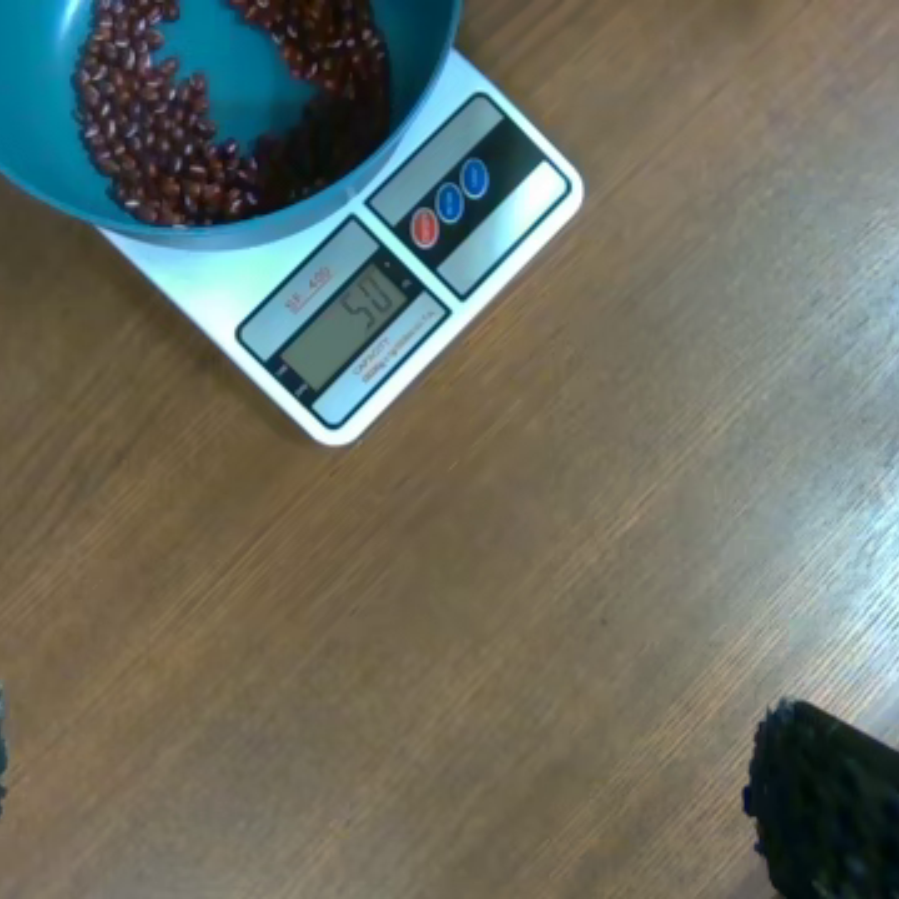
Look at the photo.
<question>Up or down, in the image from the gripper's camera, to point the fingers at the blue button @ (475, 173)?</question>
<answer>up</answer>
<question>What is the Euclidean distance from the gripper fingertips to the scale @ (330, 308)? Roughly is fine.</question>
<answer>around 0.24 m</answer>
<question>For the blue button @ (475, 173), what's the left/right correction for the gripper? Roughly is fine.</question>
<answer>right: 0.03 m</answer>
